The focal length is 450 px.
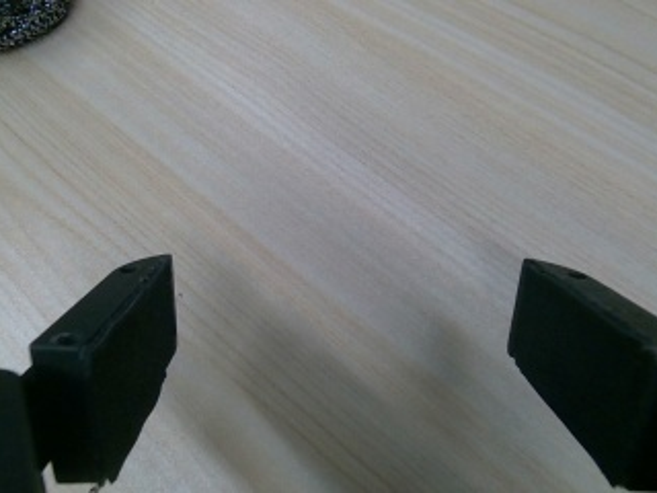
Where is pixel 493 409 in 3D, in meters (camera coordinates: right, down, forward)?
(0.043, 0.043, 0.119)

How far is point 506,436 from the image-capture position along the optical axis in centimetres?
11.7

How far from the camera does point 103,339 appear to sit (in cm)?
6.3

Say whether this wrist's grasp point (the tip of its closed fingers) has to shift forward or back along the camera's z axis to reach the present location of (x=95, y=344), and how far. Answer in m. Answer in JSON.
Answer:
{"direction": "back", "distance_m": 0.052}

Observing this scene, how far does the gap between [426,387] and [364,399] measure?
0.02 meters

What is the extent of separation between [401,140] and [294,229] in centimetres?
4.4

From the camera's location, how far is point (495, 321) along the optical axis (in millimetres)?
126

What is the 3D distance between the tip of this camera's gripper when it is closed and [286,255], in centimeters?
2.2

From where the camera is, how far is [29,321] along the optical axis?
0.12m

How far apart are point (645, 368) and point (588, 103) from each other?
0.11 meters

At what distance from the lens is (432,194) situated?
13.6 cm

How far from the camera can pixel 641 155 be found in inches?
5.54

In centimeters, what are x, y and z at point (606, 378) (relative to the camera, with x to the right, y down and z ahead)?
(4.3, 2.1, 7.2)

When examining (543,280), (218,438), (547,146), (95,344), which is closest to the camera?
(95,344)

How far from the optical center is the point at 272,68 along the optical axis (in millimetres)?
148

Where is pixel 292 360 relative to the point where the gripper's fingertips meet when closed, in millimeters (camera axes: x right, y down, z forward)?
(-11, 25, 8)

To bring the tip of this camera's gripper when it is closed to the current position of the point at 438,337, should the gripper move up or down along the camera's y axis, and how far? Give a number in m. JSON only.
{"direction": "down", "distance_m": 0.018}

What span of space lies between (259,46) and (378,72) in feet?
0.14

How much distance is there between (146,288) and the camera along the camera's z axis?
7.7cm

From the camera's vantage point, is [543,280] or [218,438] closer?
[543,280]

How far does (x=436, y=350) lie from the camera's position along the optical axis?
123 mm

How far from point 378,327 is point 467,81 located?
8.5 centimetres

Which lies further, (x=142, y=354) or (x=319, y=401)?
(x=319, y=401)

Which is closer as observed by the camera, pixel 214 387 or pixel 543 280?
pixel 543 280

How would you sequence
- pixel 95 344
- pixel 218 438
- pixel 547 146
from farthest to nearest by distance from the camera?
pixel 547 146 > pixel 218 438 > pixel 95 344

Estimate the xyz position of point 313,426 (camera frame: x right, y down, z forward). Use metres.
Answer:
(-0.004, 0.047, 0.116)
